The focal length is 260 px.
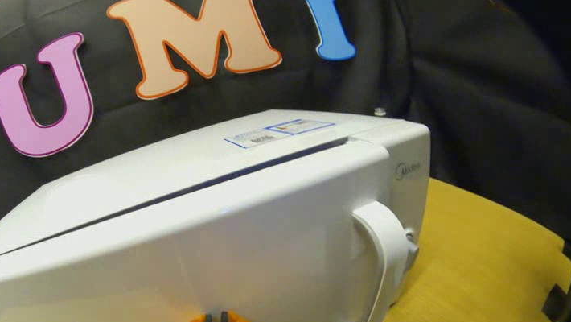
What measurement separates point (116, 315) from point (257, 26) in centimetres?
65.0

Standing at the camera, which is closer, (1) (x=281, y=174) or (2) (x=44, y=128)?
(1) (x=281, y=174)

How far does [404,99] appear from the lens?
0.77 m

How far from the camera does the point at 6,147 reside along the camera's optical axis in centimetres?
32.3

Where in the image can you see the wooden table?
[470, 263]

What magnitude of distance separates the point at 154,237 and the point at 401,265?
14.5 cm

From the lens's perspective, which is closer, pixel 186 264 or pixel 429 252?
pixel 186 264

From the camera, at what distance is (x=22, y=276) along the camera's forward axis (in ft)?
0.21

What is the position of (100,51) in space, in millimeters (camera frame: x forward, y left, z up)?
(405, 360, 295)

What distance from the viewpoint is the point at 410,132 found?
0.18m

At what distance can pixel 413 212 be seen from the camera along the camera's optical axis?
0.21 m

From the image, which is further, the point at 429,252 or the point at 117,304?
the point at 429,252

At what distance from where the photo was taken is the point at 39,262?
7.1 centimetres

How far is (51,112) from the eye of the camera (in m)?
0.38

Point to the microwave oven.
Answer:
(197, 150)

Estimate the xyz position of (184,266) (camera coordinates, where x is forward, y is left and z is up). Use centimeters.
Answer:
(10.3, 4.6, -5.6)

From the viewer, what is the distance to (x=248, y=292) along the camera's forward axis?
124 millimetres

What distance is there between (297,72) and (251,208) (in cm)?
57.3

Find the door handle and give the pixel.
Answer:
[380,271]

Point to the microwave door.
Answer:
(197, 255)

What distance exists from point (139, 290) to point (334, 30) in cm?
75.3
